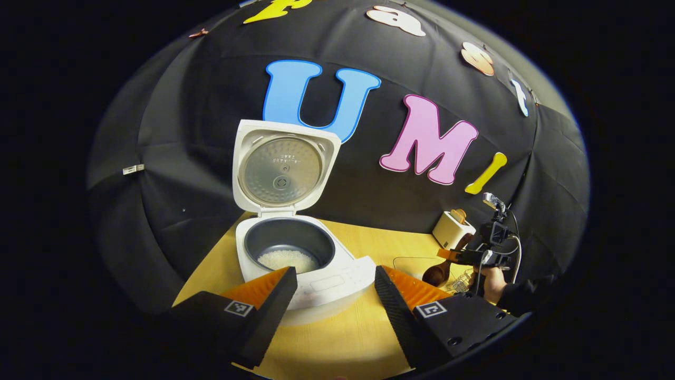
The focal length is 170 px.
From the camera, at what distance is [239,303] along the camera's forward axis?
0.064 metres

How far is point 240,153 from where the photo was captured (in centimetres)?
28.7

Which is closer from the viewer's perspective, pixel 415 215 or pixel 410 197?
pixel 410 197

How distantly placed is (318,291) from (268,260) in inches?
9.19

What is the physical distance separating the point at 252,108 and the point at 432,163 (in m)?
0.634

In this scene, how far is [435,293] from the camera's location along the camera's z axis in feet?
0.262

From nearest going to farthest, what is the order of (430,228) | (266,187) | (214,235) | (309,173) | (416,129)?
(266,187), (309,173), (416,129), (214,235), (430,228)

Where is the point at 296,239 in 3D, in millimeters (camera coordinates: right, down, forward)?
(-113, 146, 449)

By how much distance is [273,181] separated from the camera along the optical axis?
375mm

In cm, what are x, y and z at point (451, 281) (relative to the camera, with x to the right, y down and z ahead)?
(45.5, 39.4, 46.9)

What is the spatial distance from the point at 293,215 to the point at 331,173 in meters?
0.204

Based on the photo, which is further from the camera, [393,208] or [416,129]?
[393,208]

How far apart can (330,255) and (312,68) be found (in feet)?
1.798

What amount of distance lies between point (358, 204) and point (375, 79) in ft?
1.660

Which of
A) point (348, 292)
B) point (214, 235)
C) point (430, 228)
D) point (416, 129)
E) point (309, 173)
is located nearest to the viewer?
point (348, 292)

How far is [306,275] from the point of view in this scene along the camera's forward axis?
8.90 inches

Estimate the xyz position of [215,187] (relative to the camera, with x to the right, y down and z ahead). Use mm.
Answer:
(-475, -31, 541)

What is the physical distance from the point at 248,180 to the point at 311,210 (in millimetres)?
358

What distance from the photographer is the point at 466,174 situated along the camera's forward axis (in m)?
0.566

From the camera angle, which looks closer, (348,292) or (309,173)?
(348,292)

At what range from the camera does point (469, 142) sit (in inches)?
18.62

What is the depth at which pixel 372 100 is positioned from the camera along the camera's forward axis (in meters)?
0.411

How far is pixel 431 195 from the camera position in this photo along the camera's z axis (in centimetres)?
63.6
